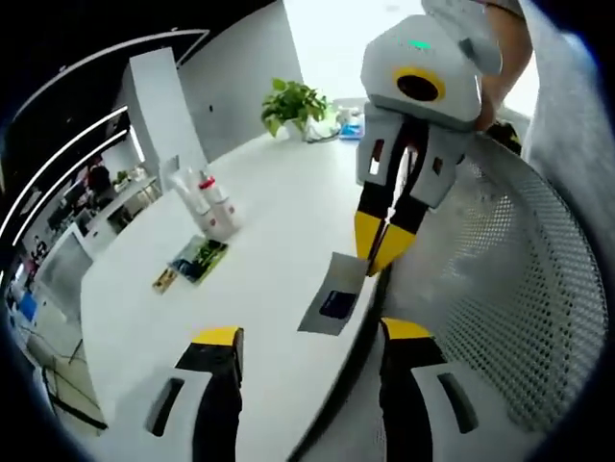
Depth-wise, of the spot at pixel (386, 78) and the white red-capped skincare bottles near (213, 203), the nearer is the spot at pixel (386, 78).
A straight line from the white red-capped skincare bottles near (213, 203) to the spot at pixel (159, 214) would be 54.8 cm long.
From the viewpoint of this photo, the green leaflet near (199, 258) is 39.4 cm away.
